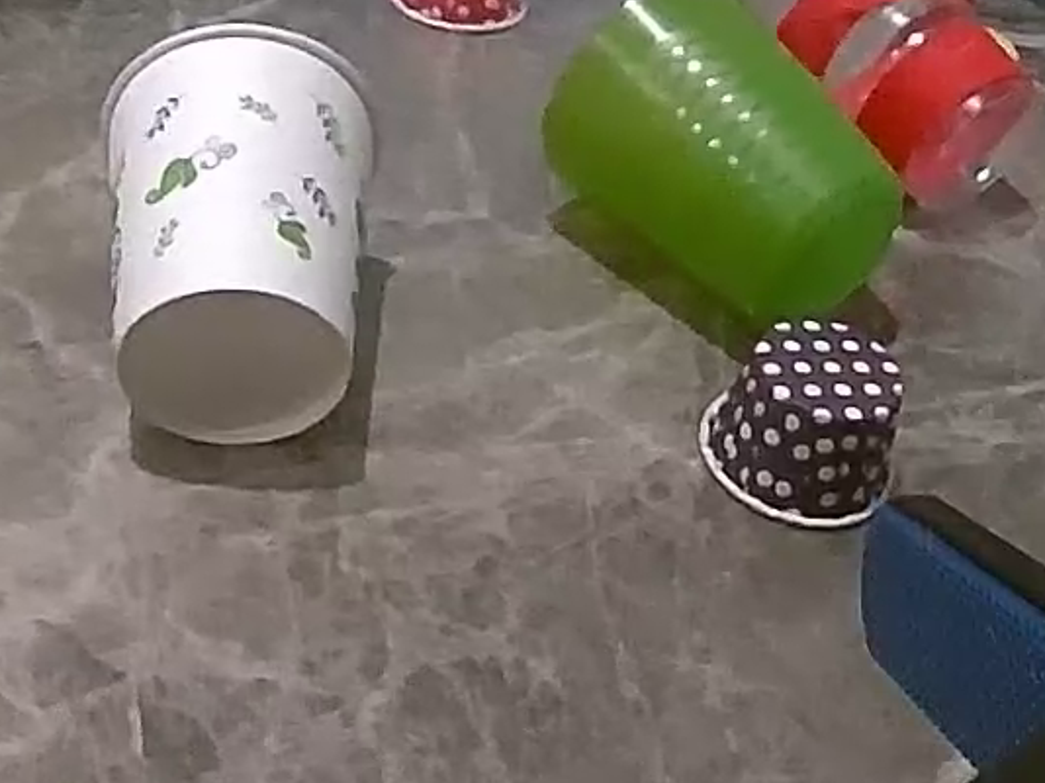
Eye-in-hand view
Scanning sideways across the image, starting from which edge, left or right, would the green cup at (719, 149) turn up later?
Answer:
left
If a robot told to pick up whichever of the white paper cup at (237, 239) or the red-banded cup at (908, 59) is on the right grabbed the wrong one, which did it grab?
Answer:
the white paper cup
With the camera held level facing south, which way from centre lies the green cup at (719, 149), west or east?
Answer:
west
